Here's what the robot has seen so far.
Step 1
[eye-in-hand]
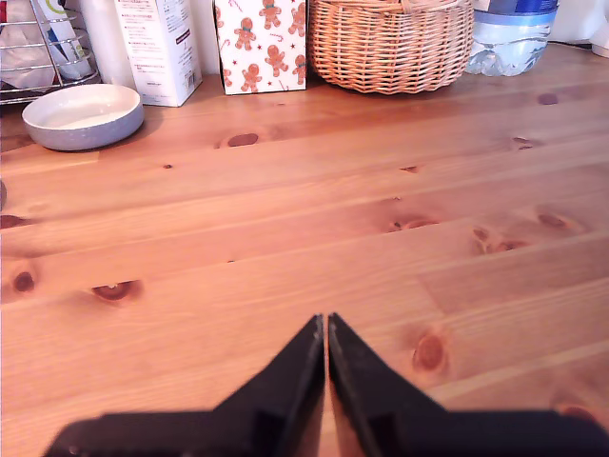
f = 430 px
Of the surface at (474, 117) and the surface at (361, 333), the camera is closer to the surface at (361, 333).
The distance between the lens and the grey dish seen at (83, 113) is 18.9 in.
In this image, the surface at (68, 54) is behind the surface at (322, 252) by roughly 7.6 in.
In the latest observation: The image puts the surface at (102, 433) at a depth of 2.2 in.
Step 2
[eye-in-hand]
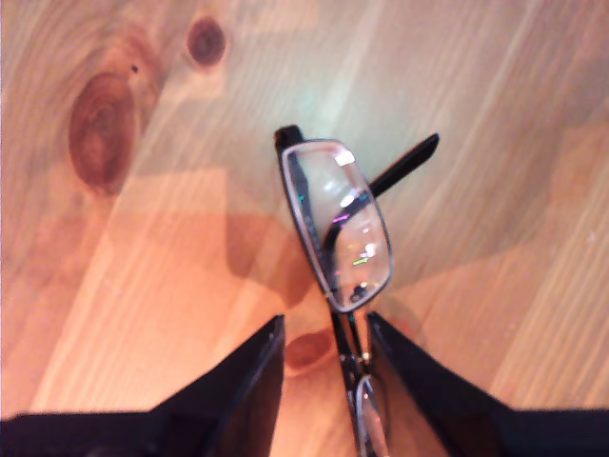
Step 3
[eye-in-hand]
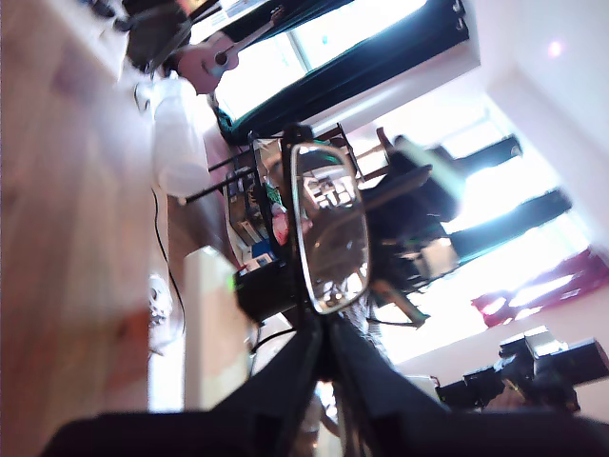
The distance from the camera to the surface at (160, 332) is 14.5 in.
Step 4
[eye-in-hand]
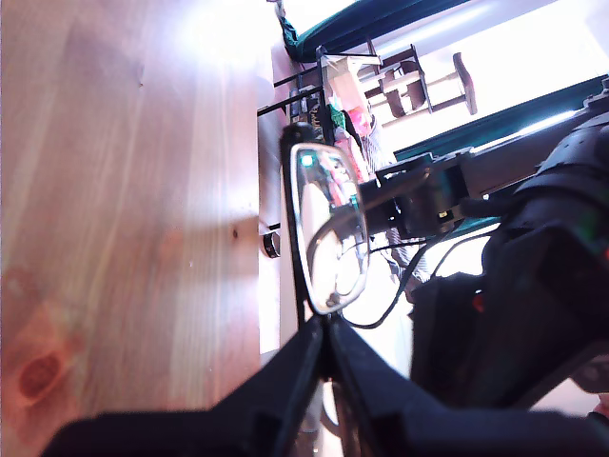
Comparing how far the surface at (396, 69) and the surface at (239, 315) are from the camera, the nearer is the surface at (239, 315).
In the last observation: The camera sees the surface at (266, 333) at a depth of 12.6 in.
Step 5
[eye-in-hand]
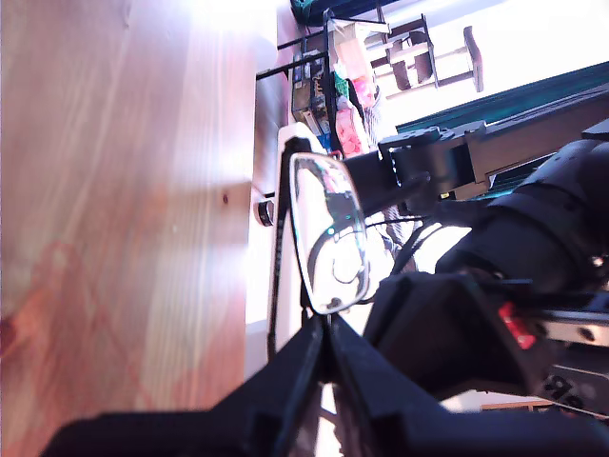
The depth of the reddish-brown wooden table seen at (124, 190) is 7.8 in.
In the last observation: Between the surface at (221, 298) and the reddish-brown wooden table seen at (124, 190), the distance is 3.5 in.
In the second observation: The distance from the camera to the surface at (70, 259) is 5.3 in.
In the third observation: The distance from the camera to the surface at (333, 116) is 152.9 in.
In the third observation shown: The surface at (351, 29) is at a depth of 141.4 in.
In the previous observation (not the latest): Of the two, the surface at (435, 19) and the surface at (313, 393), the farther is the surface at (435, 19).
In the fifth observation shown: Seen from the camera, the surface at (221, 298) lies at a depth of 10.1 in.
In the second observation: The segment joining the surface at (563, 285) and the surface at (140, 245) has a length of 5.6 in.
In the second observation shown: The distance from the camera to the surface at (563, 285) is 5.9 in.
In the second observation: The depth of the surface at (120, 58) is 5.1 in.
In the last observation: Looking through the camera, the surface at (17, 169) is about 6.0 in away.
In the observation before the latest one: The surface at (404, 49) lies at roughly 140.1 in from the camera.
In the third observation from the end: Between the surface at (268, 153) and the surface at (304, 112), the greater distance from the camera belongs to the surface at (304, 112).
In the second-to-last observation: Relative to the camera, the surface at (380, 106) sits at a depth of 144.3 in.
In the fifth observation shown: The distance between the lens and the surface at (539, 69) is 134.9 in.
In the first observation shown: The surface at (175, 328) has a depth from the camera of 10.9 in.
